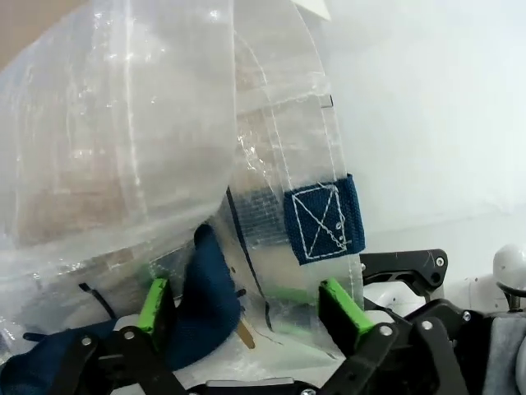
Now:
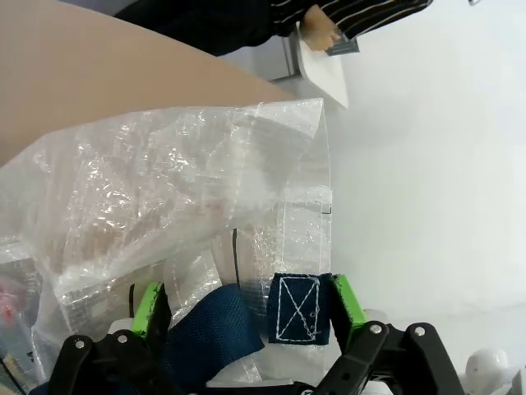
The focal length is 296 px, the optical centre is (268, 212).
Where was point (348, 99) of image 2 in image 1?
[328, 12]
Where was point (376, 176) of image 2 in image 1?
[372, 83]
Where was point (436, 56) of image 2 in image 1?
out of view
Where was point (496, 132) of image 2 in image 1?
[487, 26]
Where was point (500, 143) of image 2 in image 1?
[494, 37]
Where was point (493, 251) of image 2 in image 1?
[504, 147]
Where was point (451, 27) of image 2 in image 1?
out of view
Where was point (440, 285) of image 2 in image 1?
[455, 186]
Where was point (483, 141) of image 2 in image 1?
[476, 36]
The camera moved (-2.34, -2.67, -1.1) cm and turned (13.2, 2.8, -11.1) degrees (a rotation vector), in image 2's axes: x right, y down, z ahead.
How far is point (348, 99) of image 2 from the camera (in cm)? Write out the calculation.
Same point in image 1: (328, 12)
Lens distortion: too large to triangulate
Depth by eye ≈ 138.7 cm
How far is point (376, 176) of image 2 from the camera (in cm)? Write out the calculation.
Same point in image 1: (372, 83)
Lens distortion: too large to triangulate
Depth by eye ≈ 136.3 cm
